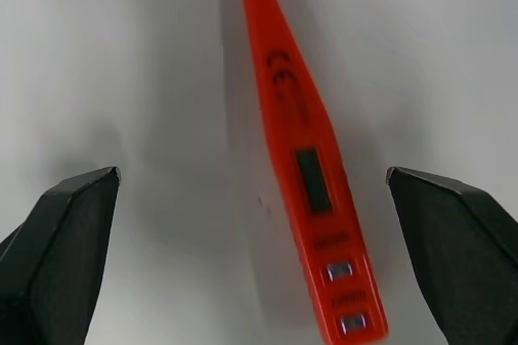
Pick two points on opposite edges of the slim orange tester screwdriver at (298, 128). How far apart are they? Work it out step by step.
Physical span ≈ 1.6 cm
Opposite edges: (267, 138), (329, 120)
Apparent span = √((329 − 267)² + (138 − 120)²) = 65 px
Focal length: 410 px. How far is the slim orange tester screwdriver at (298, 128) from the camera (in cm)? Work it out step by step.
Distance from the camera = focal length × physical span ÷ apparent span = 410 × 1.6 ÷ 65 = 10.1 cm
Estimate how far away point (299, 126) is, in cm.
9.8
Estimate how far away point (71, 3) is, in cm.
9.9
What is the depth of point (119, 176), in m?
0.103
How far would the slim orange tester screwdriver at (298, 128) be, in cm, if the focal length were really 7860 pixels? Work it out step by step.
Distance from the camera = focal length × physical span ÷ apparent span = 7860 × 1.6 ÷ 65 = 193.5 cm
